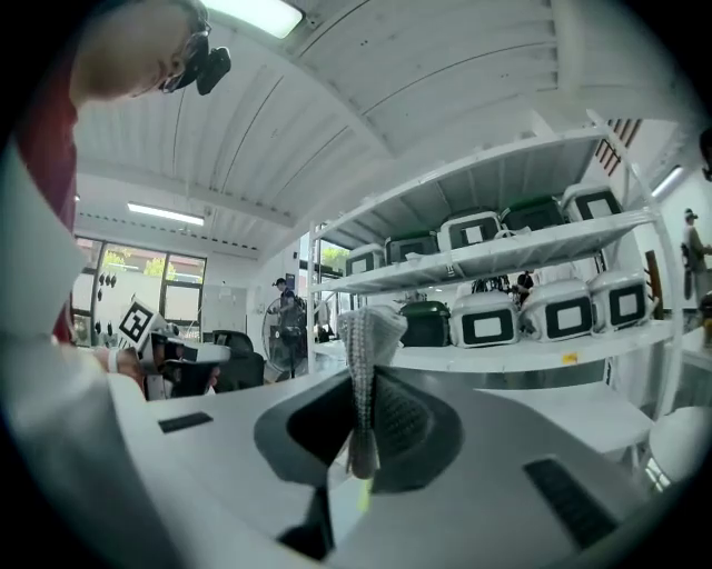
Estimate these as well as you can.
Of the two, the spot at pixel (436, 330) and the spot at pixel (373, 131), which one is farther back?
spot at pixel (373, 131)
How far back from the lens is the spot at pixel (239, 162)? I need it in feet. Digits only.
4.8
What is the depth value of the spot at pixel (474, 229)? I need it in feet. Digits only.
2.3
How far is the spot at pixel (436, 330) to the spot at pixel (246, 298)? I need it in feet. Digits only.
13.1
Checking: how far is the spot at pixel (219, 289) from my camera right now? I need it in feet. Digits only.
9.6
